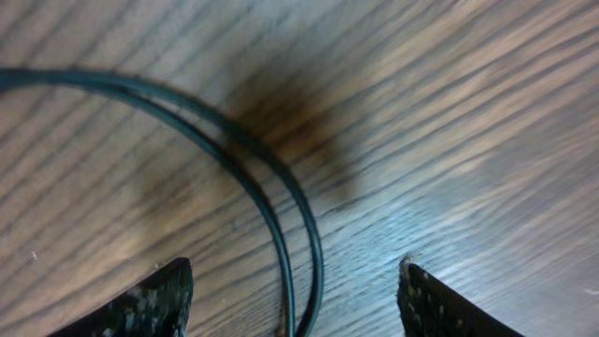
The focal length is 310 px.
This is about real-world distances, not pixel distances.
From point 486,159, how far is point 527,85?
29 millimetres

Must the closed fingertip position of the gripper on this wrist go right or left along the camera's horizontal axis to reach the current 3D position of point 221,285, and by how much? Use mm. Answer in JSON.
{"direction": "left", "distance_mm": 32}

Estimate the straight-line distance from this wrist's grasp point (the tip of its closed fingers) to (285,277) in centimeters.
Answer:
3.3

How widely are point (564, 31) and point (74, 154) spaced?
17.7 cm

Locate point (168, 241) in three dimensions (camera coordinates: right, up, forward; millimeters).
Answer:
(-53, -29, 121)

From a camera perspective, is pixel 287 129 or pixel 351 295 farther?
pixel 351 295

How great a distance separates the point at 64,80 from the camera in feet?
0.333

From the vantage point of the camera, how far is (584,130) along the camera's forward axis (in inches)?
4.45

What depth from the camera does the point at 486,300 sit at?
0.135 m

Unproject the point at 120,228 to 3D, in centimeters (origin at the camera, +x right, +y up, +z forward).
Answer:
(-7.1, -2.3, 11.8)

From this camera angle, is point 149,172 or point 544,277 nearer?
point 149,172

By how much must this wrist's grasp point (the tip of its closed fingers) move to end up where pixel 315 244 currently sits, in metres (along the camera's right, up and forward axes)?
(0.007, 0.003, 0.027)

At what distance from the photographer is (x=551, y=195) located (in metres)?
0.121

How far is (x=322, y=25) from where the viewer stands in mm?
99

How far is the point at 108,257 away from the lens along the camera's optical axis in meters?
0.122

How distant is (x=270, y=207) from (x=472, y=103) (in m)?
0.083

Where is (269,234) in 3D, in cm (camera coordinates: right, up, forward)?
(-1.3, -2.6, 12.1)

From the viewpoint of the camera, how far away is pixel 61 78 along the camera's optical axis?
0.331 ft

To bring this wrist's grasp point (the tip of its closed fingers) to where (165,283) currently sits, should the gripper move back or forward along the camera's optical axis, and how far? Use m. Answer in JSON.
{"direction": "back", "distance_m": 0.019}

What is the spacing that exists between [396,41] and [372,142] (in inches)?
1.38

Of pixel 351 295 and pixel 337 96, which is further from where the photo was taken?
pixel 351 295

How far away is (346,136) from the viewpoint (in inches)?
4.36

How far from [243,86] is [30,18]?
70 millimetres

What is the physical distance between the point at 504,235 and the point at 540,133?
0.043m

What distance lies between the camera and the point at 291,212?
11.9 centimetres
